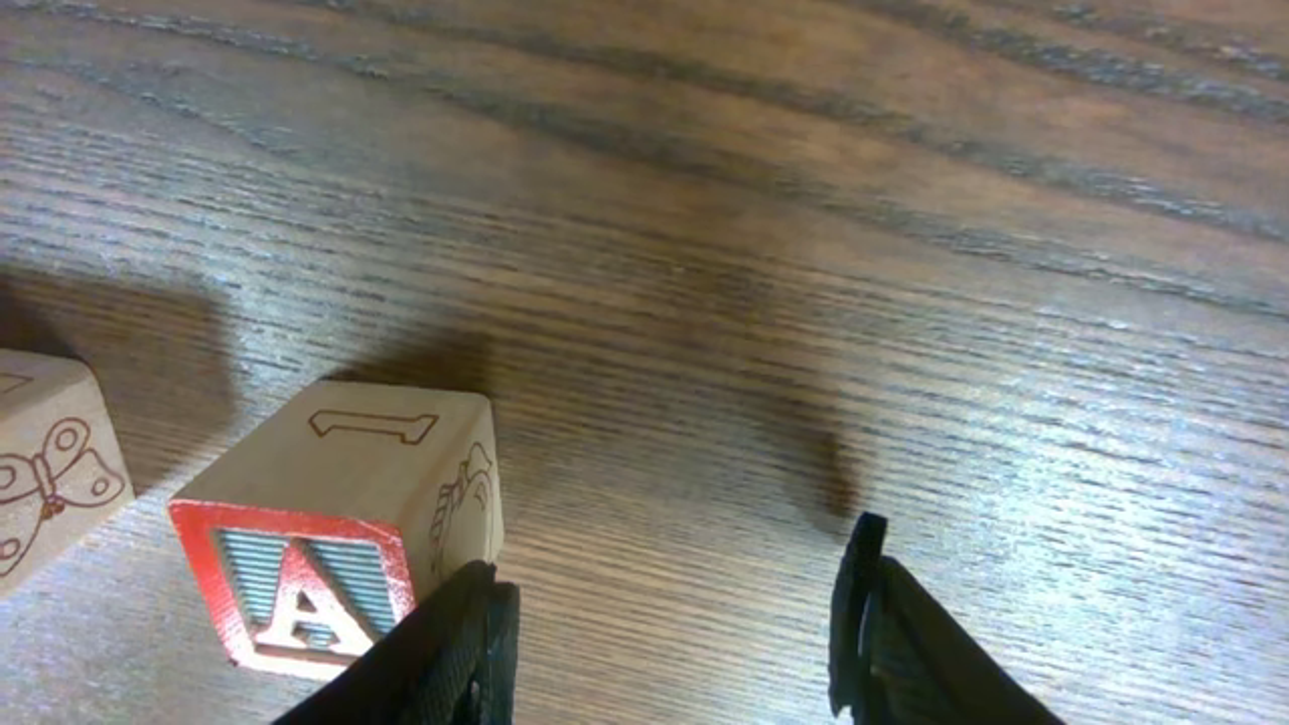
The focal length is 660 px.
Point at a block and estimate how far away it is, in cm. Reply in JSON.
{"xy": [343, 510], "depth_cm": 7.9}
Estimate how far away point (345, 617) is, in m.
0.085
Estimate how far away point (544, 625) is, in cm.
12.1
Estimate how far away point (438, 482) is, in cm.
8.6
